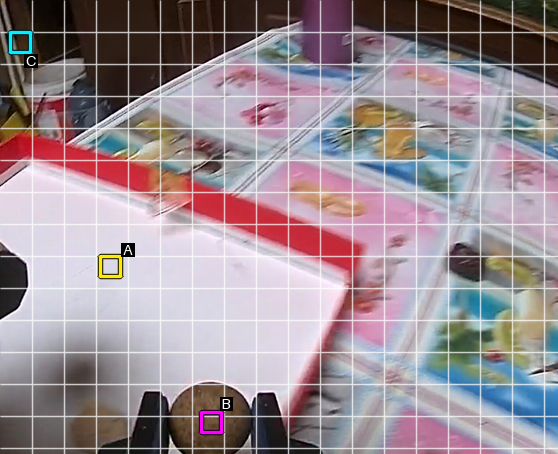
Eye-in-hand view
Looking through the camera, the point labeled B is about 0.10 metres away.
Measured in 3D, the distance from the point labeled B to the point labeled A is 0.16 metres.
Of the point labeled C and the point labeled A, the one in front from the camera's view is the point labeled A.
